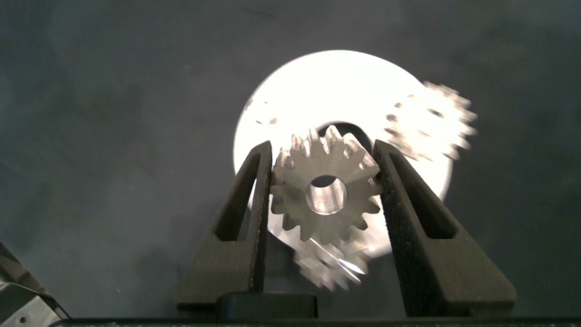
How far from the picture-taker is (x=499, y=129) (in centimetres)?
18.9

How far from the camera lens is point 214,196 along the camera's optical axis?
21.9cm

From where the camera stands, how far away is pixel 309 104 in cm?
19.2

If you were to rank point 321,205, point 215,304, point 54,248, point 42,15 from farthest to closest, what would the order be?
point 54,248
point 42,15
point 321,205
point 215,304

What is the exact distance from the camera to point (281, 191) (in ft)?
0.349

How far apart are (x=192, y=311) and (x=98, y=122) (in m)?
0.213

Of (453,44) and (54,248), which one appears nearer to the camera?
(453,44)

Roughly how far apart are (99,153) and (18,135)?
0.232ft

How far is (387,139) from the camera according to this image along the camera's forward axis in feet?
0.588

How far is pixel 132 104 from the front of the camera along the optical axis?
0.714 feet

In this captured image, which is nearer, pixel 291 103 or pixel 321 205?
pixel 321 205

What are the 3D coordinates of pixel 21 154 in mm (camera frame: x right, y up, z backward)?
(-219, 7, -235)

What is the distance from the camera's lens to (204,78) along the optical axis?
0.208 m

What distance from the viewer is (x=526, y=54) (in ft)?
0.595

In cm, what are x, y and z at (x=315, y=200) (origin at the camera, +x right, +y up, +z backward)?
(0.8, -1.4, -11.3)

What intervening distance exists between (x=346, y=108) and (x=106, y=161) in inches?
7.30

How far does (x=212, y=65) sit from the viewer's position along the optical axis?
0.206 meters

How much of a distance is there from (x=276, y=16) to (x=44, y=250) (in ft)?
0.869

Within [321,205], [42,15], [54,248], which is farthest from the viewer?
[54,248]

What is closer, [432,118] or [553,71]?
[432,118]

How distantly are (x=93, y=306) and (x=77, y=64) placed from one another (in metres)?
0.195

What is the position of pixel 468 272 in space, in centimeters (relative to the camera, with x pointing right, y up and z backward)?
(4.0, -2.5, -6.7)

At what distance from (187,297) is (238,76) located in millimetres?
168
